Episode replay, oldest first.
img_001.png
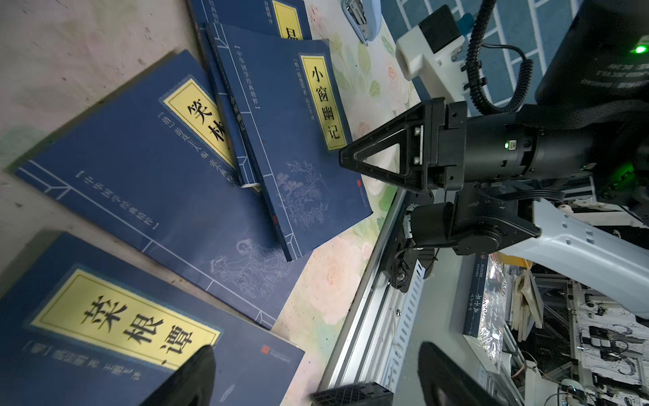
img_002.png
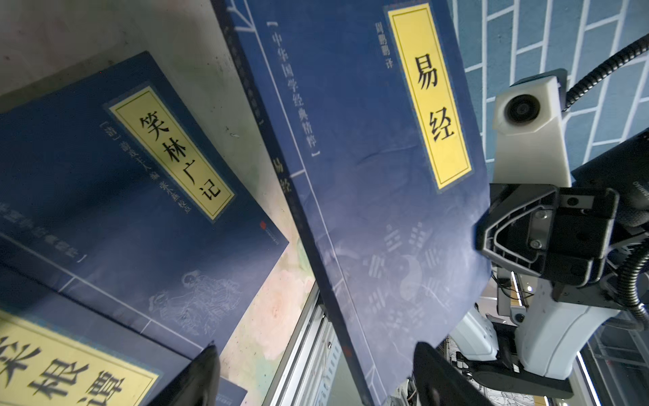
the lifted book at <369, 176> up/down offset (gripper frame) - up 5.3 centimeters
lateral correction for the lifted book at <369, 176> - right 3.0 centimeters
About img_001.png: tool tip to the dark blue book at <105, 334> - 12.9 centimeters
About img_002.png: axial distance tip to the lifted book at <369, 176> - 5.7 centimeters
